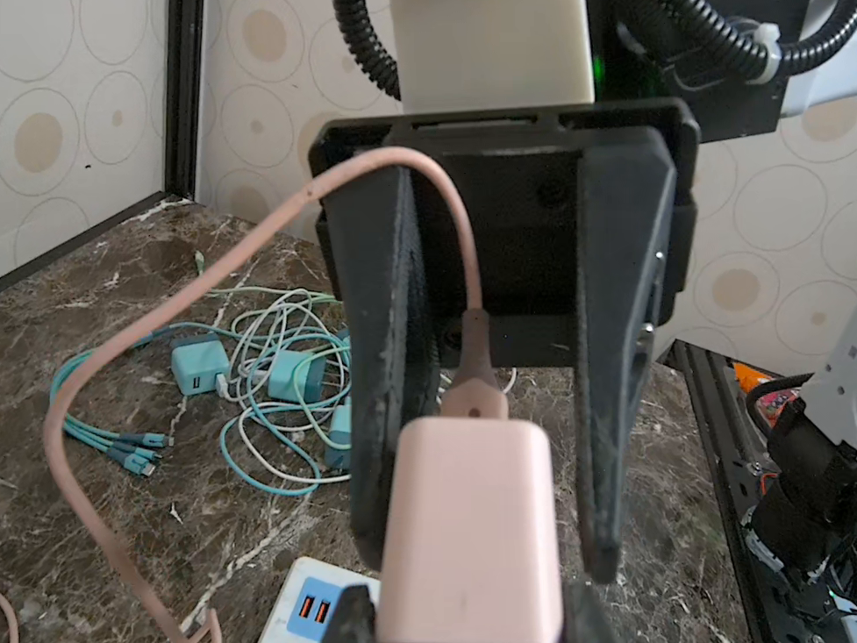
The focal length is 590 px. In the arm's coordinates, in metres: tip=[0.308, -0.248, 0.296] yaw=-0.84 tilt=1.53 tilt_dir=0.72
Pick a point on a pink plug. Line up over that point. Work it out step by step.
Pink plug: pixel (467, 573)
Spot straight below the gripper: (465, 611)
Offset right in the picture ≈ -0.004 m
Offset up in the picture ≈ -0.007 m (measured parallel to the ground, though from here the point appears above the landing spot)
Picture right, in the arm's axes = (cos(yaw), sin(yaw)) = (cos(-0.84), sin(-0.84)) = (0.667, -0.745)
Picture up, in the arm's axes = (-sin(yaw), cos(yaw)) = (0.745, 0.667)
Move = offset right × picture right + offset up × picture up = -0.004 × (0.667, -0.745) + (-0.007) × (0.745, 0.667) = (-0.008, -0.002) m
New position = tip + move = (0.308, -0.248) + (-0.008, -0.002) = (0.300, -0.250) m
Length of the move = √((-0.008)² + (-0.002)²) = 0.008 m
Lined up already (within 0.02 m)? 0.008 < 0.02, so yes
